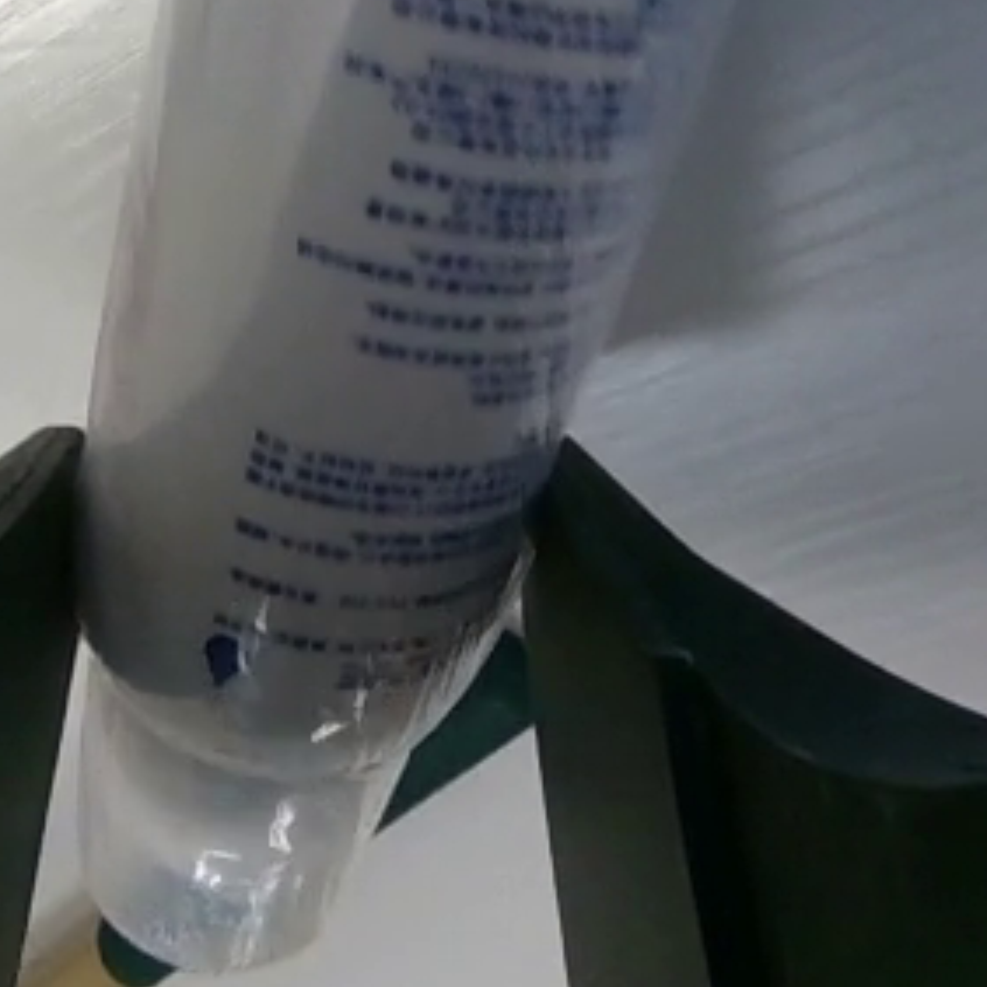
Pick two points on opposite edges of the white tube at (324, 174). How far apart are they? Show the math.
Actual size ~ 4.2 cm
Edge pixels: (141, 141), (643, 233)
Size in pixels = sqrt((643 - 141)**2 + (233 - 141)**2) = 510 px
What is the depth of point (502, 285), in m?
0.107
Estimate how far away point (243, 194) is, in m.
0.106
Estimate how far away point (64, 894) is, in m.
0.226
